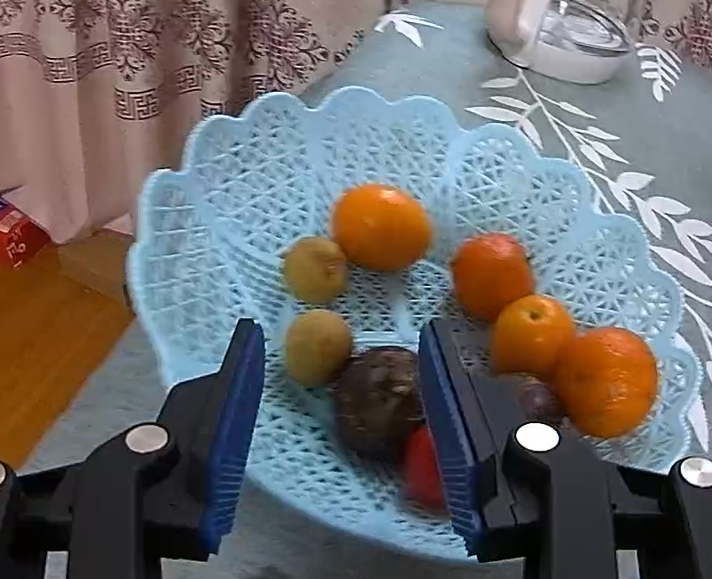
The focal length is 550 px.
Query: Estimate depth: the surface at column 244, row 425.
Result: 9.6 cm
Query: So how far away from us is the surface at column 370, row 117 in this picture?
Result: 25.8 cm
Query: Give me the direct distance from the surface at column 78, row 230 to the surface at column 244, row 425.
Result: 116.5 cm
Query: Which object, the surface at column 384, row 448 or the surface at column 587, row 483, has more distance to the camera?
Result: the surface at column 384, row 448
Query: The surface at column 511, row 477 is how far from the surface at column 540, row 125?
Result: 33.9 cm
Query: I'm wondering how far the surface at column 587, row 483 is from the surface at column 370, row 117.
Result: 22.0 cm
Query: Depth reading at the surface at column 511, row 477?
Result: 7.8 cm
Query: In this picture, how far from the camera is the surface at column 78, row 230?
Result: 109.2 cm
